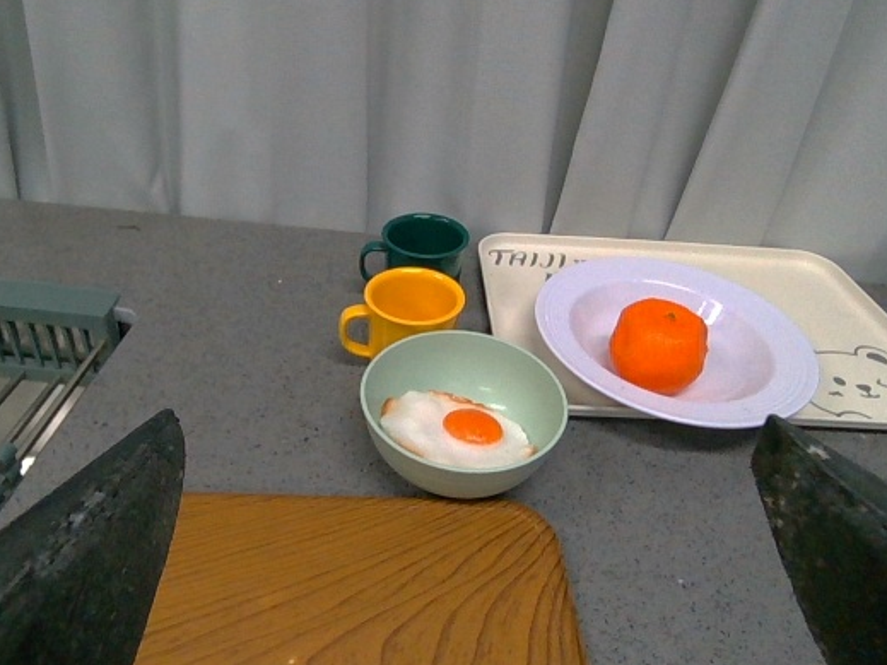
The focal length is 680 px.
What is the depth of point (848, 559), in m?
0.08
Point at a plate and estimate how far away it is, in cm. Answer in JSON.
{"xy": [751, 363], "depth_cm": 57.0}
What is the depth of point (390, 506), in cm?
42.2
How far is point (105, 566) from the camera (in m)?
0.08
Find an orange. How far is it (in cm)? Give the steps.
Location: (660, 346)
Edges: (614, 331), (705, 361)
Size in pixels = sqrt((705 - 614)**2 + (361 - 331)**2) = 96 px
Physical size ~ 7.0 cm
Depth = focal length * physical size / size in pixels = 680 * 7.0 / 96 = 49.6 cm
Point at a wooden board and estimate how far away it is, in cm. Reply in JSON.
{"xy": [361, 607], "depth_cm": 36.1}
